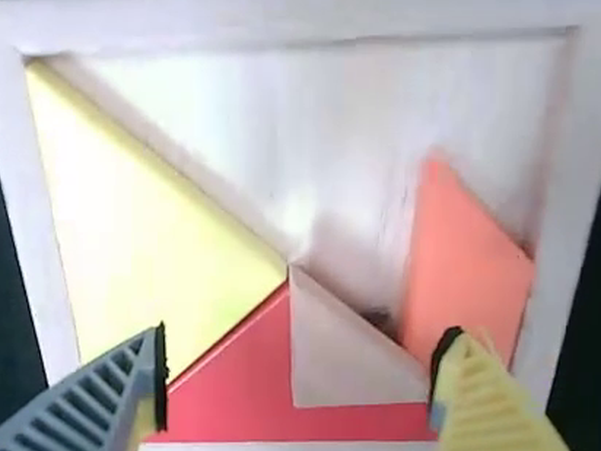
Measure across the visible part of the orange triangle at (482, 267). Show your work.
Real span ~ 2.9 cm
Edges: (410, 259), (533, 274)
Apparent span = sqrt((533 - 410)**2 + (274 - 259)**2) = 124 px
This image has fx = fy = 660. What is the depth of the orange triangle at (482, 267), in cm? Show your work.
Distance from the camera = focal length * real span / apparent span = 660 * 2.9 / 124 = 15.4 cm
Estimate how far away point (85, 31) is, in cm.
13.6
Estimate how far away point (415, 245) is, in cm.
15.7
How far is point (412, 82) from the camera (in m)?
0.140
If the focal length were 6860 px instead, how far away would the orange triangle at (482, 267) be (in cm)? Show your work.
Distance from the camera = focal length * real span / apparent span = 6860 * 2.9 / 124 = 160.4 cm
